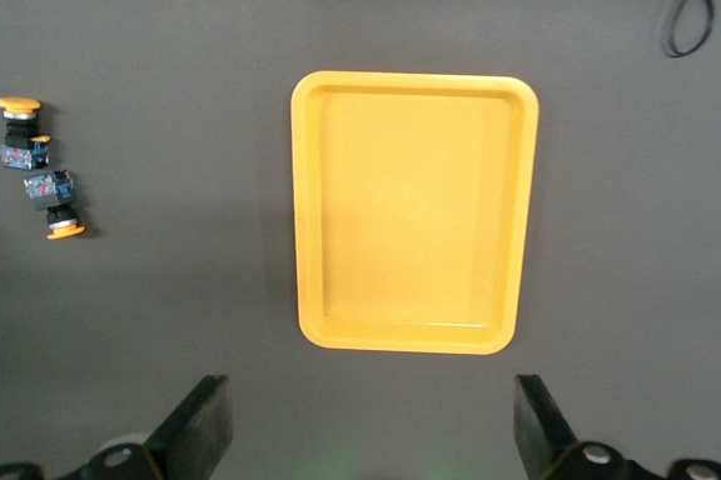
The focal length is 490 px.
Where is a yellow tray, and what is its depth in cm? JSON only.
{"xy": [412, 164], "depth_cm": 56.4}
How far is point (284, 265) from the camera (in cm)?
61.1
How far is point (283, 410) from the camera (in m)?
0.675
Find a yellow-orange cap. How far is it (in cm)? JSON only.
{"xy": [11, 104], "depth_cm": 53.7}
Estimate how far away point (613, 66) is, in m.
0.526
